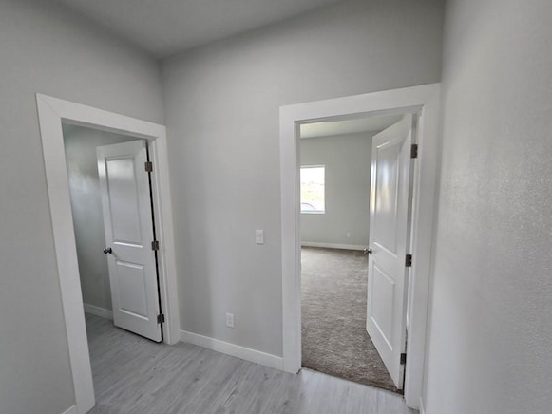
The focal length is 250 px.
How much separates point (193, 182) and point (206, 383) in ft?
5.53

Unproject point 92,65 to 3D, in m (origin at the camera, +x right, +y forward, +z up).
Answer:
(-1.31, 1.74, 1.00)

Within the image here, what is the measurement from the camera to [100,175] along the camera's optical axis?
2558 mm

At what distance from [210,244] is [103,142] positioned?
1.72 m

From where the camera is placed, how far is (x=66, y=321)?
5.05ft

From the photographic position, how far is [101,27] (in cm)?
179

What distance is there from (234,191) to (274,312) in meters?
1.09

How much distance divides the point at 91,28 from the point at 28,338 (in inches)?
81.4

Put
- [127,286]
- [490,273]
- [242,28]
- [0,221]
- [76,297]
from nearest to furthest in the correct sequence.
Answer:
1. [490,273]
2. [0,221]
3. [76,297]
4. [242,28]
5. [127,286]

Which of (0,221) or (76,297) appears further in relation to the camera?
(76,297)

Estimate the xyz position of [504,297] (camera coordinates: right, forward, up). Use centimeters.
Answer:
(63, 69, -25)

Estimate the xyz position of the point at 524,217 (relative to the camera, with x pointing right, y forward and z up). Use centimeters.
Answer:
(61, 62, -3)

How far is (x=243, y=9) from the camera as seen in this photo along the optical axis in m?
1.67

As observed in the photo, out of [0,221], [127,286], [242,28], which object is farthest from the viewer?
[127,286]

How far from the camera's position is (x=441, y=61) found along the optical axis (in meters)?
1.47

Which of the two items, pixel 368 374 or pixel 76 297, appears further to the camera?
pixel 368 374

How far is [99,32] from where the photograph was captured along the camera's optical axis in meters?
1.79

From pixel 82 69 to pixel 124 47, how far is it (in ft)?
1.51

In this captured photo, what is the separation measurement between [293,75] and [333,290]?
3.00m

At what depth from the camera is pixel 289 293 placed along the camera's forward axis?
195 cm

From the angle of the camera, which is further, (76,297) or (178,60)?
(178,60)

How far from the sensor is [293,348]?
200 cm

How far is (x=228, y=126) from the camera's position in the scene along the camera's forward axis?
2.05 metres
